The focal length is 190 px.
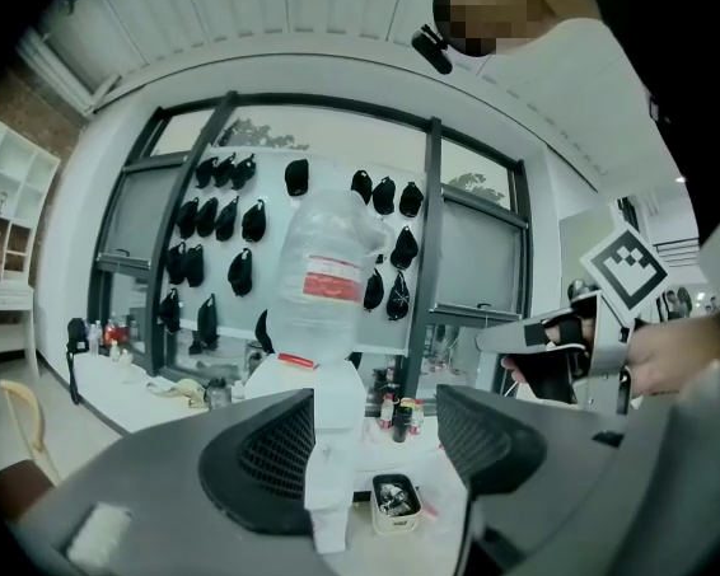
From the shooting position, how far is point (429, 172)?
115.3cm

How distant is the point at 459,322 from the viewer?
43.83 inches

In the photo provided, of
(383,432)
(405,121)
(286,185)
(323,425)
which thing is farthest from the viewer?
(405,121)

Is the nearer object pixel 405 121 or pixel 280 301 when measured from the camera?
pixel 280 301

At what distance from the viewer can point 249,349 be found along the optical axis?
1133 millimetres

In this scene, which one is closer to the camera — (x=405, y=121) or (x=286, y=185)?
(x=286, y=185)

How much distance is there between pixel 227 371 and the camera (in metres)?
1.099

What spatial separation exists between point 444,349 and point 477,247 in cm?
74.7

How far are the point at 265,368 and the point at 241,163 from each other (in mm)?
1287

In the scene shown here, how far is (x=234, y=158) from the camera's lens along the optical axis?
1080 mm

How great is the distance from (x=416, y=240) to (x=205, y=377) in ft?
5.488

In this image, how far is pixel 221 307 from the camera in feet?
3.391

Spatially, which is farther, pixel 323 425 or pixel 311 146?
pixel 311 146

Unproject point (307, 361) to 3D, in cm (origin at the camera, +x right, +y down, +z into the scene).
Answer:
(-13.9, 19.1, 47.5)

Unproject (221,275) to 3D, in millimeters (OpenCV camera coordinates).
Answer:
(-836, -82, 1045)

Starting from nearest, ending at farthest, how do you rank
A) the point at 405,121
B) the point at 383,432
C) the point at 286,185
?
the point at 383,432 → the point at 286,185 → the point at 405,121

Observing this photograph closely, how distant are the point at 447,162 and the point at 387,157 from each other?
483 millimetres

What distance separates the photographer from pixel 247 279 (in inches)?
40.12

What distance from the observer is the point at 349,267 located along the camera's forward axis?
50.5 centimetres

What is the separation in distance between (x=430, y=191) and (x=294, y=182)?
0.854m

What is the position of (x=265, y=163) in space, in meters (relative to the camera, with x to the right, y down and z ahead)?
(-0.643, -0.832, 1.109)

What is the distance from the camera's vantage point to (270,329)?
19.66 inches

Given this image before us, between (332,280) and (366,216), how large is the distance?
0.659 feet
